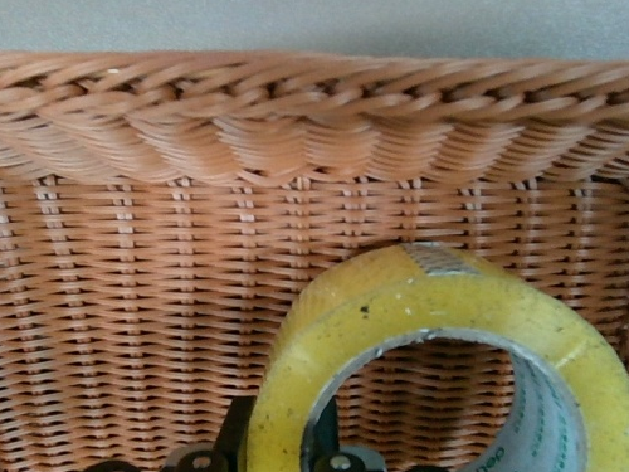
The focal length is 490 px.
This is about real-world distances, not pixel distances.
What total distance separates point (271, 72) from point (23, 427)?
190 millimetres

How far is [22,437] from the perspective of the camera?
20.8cm

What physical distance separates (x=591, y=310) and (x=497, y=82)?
12.6 cm

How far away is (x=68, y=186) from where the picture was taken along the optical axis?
18.1cm

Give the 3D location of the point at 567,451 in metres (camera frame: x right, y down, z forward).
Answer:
(0.074, 0.063, 0.138)

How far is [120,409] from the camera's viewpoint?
8.16 inches

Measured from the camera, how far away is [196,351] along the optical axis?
0.202 m

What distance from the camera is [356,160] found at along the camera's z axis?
0.551 feet

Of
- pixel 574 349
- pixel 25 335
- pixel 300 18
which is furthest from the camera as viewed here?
pixel 25 335

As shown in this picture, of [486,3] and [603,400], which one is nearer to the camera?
[603,400]

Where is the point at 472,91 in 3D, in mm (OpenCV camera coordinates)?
(40, -37, 126)

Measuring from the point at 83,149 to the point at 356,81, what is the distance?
0.089 metres

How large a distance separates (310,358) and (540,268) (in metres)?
0.117

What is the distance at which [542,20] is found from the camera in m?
0.176

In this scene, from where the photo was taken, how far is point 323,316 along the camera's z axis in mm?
127

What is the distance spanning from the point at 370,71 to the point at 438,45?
2.70 inches

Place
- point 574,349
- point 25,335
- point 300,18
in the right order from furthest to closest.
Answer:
point 25,335
point 300,18
point 574,349

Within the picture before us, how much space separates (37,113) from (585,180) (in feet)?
0.612

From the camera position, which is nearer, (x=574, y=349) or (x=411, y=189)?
(x=574, y=349)

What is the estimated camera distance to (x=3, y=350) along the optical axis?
0.197m

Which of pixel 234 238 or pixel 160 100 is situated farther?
pixel 234 238

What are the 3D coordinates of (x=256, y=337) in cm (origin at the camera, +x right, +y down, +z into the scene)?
(-2.4, 4.2, 20.0)

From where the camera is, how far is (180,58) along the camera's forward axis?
12.1 cm
